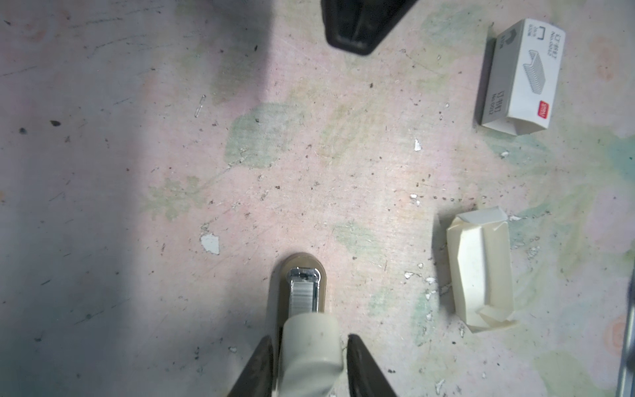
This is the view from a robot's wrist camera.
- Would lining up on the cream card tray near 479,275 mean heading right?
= Yes.
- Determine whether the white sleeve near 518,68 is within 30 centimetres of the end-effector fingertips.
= Yes.
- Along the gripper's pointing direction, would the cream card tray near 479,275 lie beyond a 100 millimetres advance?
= No.
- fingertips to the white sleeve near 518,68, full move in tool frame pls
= 12.4 centimetres right, 10.1 centimetres up, 8.9 centimetres forward.
